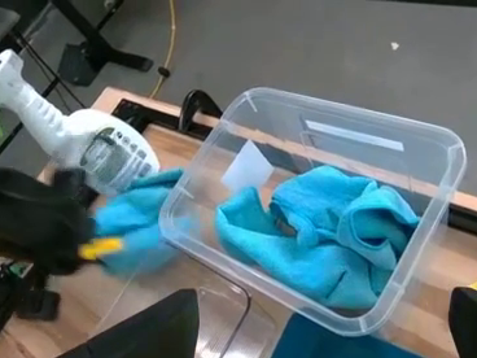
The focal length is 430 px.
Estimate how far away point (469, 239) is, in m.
0.452
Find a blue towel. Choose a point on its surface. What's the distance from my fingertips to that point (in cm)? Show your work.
Where the fingertips would meet: pixel (329, 307), depth ~ 10.9 cm
Blue towel: pixel (128, 215), depth ~ 61.2 cm
Forward = object depth - fingertip depth = 61.2 - 10.9 = 50.3 cm
Right of the fingertips ~ -24.1 cm
Down from the fingertips ~ -4.7 cm
Total distance = sqrt(forward**2 + right**2 + down**2) = sqrt(50.3**2 + (-24.1)**2 + (-4.7)**2) = 56.0 cm
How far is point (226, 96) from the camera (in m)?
2.048
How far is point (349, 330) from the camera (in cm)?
30.9
